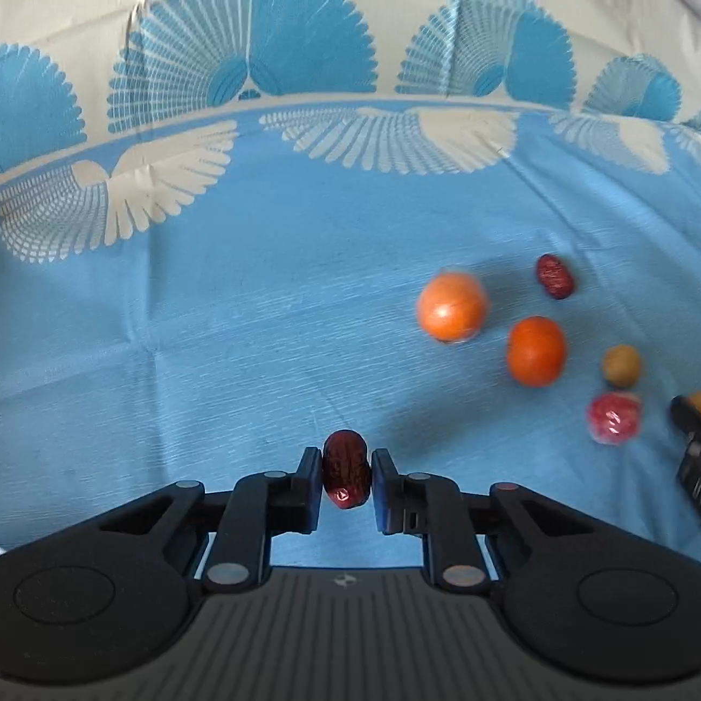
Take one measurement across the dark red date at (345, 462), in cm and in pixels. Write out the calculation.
Real span ≈ 2.9 cm
Opposite edges: (342, 429), (350, 508)
Span in pixels = √((350 - 342)² + (508 - 429)²) = 79 px
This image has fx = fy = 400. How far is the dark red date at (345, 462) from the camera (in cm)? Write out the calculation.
Depth = focal length · real span / span in pixels = 400 · 2.9 / 79 = 14.7 cm
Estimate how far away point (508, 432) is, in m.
0.192
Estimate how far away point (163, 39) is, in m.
0.252
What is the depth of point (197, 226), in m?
0.268
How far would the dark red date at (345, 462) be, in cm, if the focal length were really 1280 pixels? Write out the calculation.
Depth = focal length · real span / span in pixels = 1280 · 2.9 / 79 = 47.0 cm
